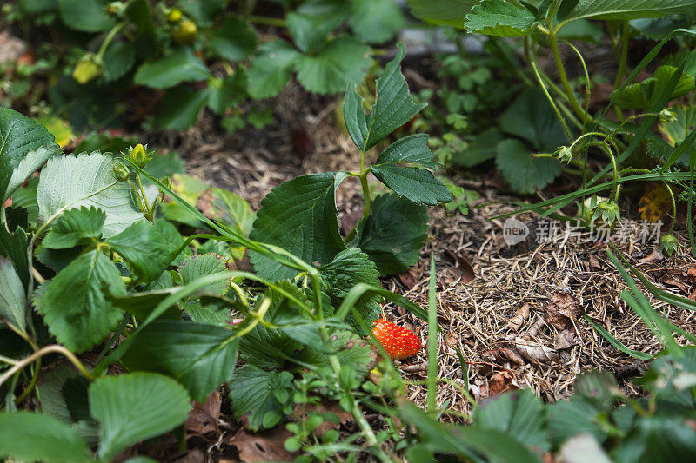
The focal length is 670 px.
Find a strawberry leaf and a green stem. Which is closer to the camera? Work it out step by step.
Strawberry leaf: pixel (185, 354), depth: about 31.0 cm
Green stem: pixel (563, 74), depth: about 42.9 cm
Comparison: 31.0 < 42.9
Closer: strawberry leaf
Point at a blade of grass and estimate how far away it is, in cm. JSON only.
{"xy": [431, 339], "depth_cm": 32.3}
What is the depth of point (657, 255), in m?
0.403
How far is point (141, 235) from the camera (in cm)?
32.2
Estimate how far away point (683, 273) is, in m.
0.393
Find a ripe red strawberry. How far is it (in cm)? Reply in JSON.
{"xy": [396, 340], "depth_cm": 36.7}
